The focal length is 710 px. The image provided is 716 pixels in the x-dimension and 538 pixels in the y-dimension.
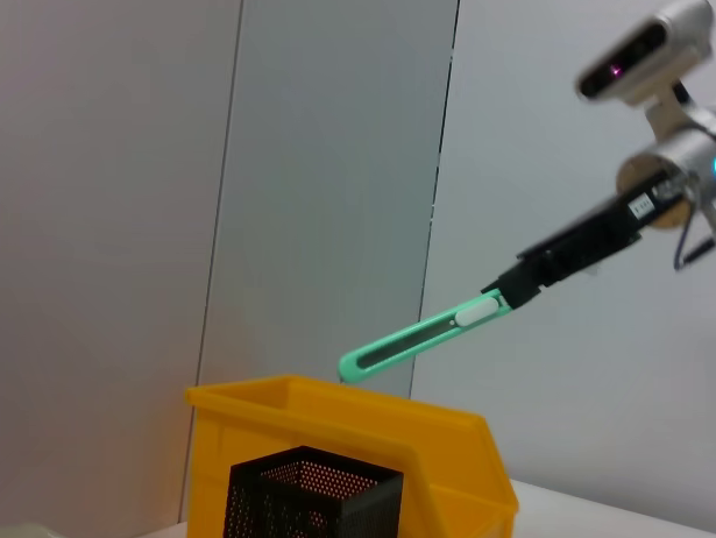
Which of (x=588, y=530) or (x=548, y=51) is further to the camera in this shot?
(x=548, y=51)

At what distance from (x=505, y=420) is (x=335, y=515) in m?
0.569

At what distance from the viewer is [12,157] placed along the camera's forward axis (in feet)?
1.393

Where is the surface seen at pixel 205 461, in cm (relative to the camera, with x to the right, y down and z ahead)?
(-11.0, 13.9, 51.2)

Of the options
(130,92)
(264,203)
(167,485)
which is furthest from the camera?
(264,203)

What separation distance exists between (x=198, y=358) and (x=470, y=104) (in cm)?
52.3

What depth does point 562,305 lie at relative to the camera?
0.854 meters

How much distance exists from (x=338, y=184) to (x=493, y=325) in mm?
293

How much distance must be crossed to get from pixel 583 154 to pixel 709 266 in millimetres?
188

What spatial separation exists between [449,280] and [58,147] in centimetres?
56.9

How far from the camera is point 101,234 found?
0.486 m

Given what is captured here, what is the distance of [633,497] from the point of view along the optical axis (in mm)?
810

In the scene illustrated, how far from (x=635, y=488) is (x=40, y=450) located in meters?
0.637

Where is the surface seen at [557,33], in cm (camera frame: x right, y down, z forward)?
(24.2, -28.8, 87.7)

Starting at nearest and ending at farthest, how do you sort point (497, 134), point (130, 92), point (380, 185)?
point (130, 92)
point (380, 185)
point (497, 134)

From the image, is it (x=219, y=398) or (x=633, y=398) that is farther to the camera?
(x=633, y=398)

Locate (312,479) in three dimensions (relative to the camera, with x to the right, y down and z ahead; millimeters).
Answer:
(-28, 129, 436)

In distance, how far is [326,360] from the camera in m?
0.748

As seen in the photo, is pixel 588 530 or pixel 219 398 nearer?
pixel 219 398

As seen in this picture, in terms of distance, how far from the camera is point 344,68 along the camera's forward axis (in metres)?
0.721

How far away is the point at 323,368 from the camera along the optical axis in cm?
74.5

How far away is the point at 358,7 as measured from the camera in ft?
2.409

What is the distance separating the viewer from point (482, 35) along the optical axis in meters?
0.919
